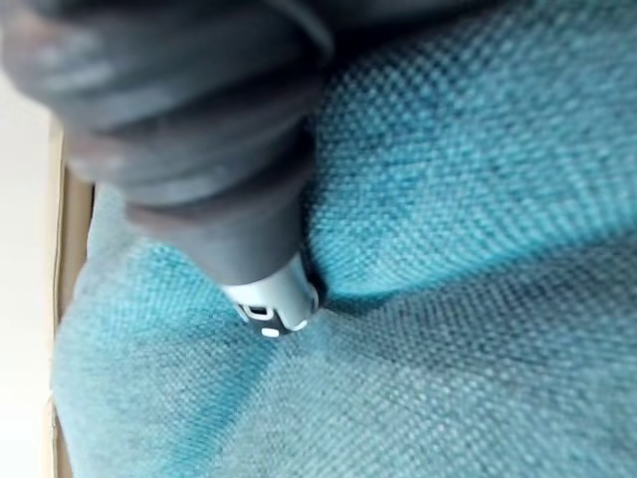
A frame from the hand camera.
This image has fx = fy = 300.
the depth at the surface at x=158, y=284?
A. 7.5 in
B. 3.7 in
B
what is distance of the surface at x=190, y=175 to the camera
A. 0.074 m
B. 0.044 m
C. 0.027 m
A
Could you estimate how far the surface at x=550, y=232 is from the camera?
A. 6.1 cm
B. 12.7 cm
A
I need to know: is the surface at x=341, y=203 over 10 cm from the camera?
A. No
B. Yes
A
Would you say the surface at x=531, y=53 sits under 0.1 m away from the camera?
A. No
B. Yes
B
